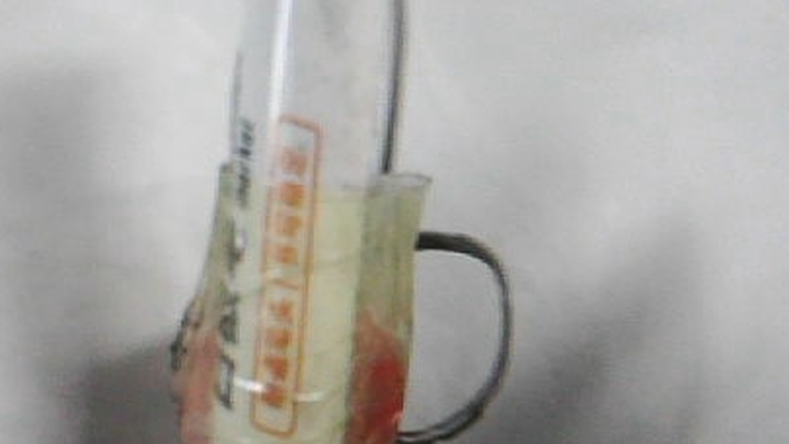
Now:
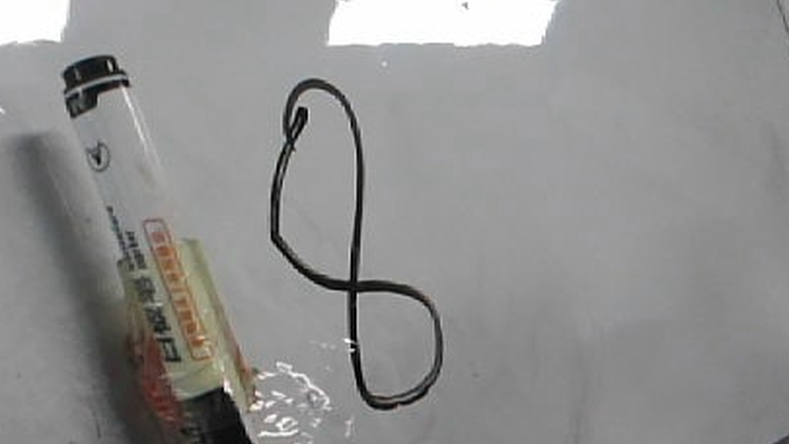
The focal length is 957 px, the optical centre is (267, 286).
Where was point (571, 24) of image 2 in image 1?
out of view
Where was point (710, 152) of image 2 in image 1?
out of view
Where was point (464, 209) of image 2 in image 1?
[570, 104]
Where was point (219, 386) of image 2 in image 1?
moved
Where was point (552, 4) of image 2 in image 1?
out of view
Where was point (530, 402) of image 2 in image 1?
[626, 405]
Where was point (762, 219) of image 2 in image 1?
out of view
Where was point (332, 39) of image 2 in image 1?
out of view
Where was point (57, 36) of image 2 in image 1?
out of view
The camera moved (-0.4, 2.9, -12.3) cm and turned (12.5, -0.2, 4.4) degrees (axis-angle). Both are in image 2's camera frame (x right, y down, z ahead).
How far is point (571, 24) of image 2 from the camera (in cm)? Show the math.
Same point in image 1: out of view, so can't triangulate
Depth by eye ≈ 41.4 cm
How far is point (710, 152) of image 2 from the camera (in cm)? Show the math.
Same point in image 1: out of view, so can't triangulate
Depth by eye ≈ 47.4 cm
